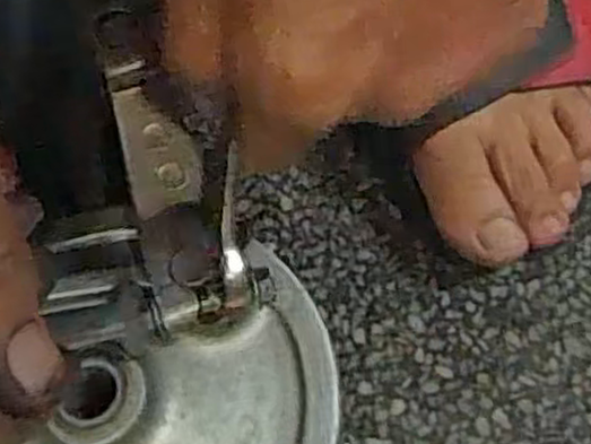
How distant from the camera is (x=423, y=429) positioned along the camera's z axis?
0.943 feet

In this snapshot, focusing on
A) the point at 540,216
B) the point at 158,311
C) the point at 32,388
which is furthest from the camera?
the point at 540,216

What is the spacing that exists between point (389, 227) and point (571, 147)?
72 mm

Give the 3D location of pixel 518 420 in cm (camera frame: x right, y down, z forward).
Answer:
(7.6, 6.8, 28.7)

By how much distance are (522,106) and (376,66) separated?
13.1cm

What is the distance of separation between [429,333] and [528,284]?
0.04 m

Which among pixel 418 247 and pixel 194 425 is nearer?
pixel 194 425

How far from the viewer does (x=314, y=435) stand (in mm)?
243

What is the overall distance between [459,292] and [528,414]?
0.05 meters

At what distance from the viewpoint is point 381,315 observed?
307 millimetres

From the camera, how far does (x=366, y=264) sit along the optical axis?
0.32 meters

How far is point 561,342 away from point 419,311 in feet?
0.17

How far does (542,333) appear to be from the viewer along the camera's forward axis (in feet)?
0.98

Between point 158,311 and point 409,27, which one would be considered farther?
point 158,311

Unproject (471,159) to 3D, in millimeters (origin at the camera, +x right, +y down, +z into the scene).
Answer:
(60, -21, 289)

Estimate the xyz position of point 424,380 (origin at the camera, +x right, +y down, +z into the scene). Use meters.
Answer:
(0.045, 0.055, 0.295)

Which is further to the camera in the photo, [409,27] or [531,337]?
[531,337]

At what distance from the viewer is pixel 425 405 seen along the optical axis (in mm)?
291

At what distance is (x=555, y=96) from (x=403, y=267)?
0.266ft

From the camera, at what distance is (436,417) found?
28.9 cm

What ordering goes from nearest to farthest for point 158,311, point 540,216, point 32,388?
point 32,388 < point 158,311 < point 540,216

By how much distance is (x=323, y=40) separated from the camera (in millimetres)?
170

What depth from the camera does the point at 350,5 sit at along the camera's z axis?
168mm
